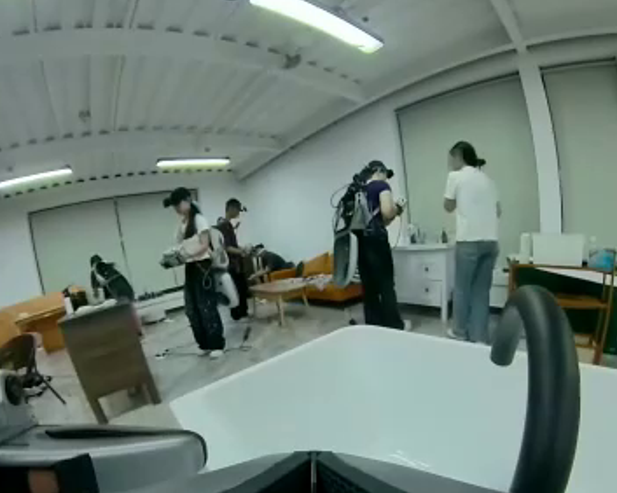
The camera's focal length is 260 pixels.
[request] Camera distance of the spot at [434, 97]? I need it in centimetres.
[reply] 288.0 cm.
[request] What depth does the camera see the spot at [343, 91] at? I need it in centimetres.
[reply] 302.7 cm.
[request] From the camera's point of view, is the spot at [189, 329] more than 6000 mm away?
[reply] Nope.
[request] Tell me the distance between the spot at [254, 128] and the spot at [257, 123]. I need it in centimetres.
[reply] 18.1 cm.
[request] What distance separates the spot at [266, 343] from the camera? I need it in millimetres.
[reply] 2435 mm.
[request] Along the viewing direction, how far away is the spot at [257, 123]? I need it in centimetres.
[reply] 397.1 cm.
